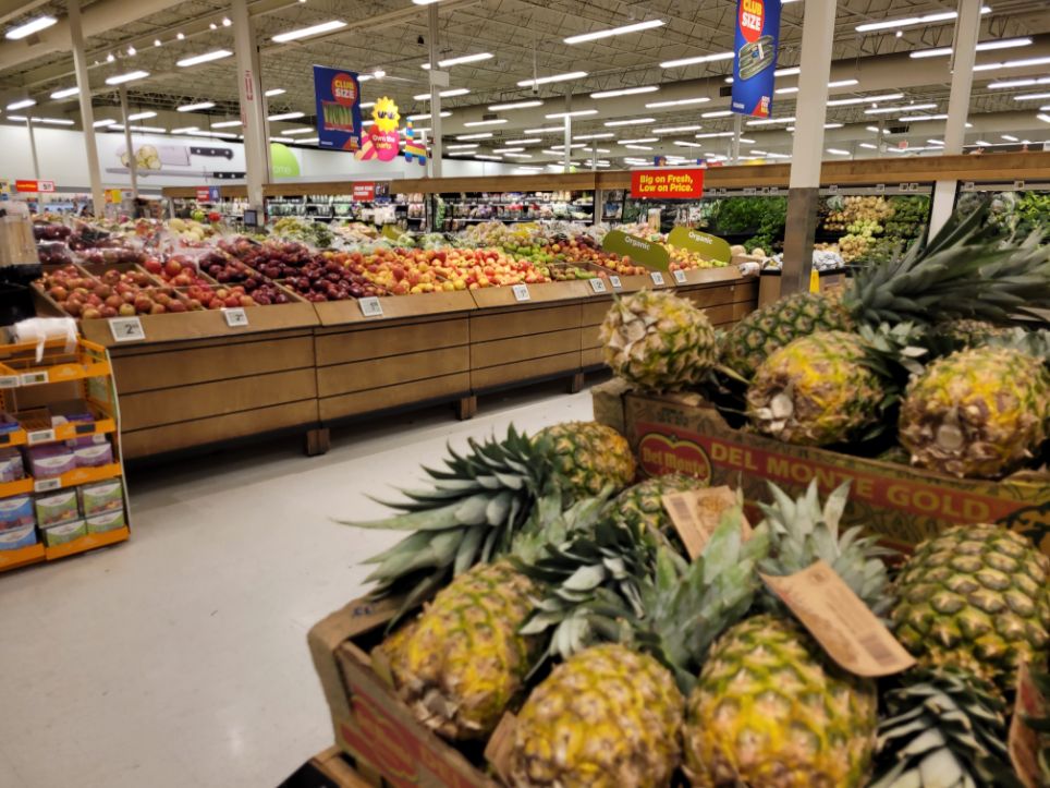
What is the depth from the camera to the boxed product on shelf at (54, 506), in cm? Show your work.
Edge pixels: (35, 513), (78, 503)
Real size across the view ≈ 20.2 cm
Size in pixels = √((78 − 35)² + (513 − 503)²) = 44 px
Focal length ≈ 700 px
Distance from the camera = focal length × real size / size in pixels = 700 × 20.2 / 44 = 321.4 cm
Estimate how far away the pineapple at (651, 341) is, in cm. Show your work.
Edge pixels: (599, 338), (716, 338)
Real size across the view ≈ 28.2 cm
Size in pixels = 716 − 599 = 117 px
Distance from the camera = focal length × real size / size in pixels = 700 × 28.2 / 117 = 168.7 cm
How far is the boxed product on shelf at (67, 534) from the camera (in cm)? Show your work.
Edge pixels: (43, 538), (86, 527)
Real size across the view ≈ 20.5 cm
Size in pixels = √((86 − 43)² + (538 − 527)²) = 44 px
Distance from the camera = focal length × real size / size in pixels = 700 × 20.5 / 44 = 326.1 cm
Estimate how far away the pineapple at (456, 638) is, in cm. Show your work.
Edge pixels: (402, 701), (533, 583)
Real size across the view ≈ 24.8 cm
Size in pixels = √((533 − 402)² + (701 − 583)²) = 176 px
Distance from the camera = focal length × real size / size in pixels = 700 × 24.8 / 176 = 98.6 cm
